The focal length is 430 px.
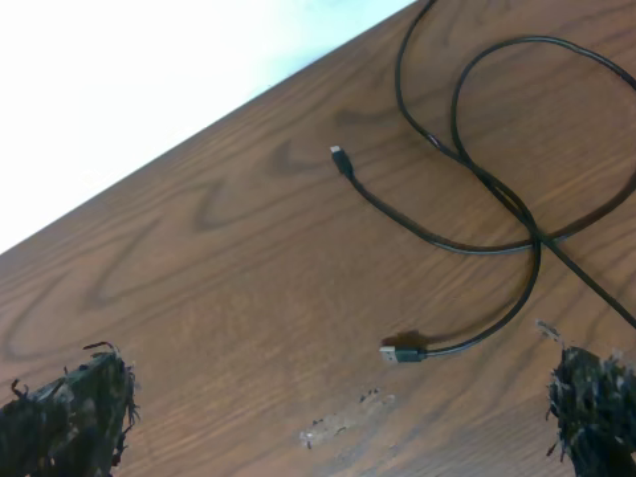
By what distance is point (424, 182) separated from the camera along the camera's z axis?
14.42 inches

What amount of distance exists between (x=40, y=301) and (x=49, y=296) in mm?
12

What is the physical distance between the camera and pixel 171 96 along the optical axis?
1.275 feet

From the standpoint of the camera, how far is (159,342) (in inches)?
15.58

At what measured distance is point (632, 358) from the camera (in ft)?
0.953

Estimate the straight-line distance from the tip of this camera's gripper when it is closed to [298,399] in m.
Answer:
0.271

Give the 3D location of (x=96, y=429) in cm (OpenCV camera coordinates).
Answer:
(-4.4, 3.8, 8.6)

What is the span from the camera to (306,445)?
0.337 meters

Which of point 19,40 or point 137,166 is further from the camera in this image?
point 137,166

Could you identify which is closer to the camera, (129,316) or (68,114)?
(68,114)

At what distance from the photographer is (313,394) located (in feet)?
1.134

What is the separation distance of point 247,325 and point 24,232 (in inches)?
10.89

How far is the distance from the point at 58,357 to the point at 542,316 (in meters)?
0.435

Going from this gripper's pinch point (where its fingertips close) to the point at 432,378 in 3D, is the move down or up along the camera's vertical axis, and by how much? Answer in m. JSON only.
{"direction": "down", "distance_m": 0.072}

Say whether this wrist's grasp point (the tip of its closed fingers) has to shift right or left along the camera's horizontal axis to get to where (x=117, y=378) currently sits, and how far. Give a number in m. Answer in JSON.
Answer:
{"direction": "left", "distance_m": 0.046}

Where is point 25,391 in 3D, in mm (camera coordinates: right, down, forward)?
(-282, 148, 421)

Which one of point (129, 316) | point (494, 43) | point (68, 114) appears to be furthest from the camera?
point (129, 316)

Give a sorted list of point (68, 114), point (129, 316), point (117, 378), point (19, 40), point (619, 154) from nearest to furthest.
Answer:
point (117, 378) < point (19, 40) < point (619, 154) < point (68, 114) < point (129, 316)

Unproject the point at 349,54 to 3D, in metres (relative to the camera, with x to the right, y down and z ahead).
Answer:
(0.031, -0.181, 0.421)

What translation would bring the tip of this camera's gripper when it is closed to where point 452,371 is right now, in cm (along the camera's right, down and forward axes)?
(9.9, 6.6, 22.6)

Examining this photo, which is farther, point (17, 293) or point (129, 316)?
point (17, 293)

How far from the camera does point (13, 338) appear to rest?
0.442 meters

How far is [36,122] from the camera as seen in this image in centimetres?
35.3

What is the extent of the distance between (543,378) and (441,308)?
3.38 inches

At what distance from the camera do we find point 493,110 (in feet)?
1.201

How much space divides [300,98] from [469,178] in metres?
0.182
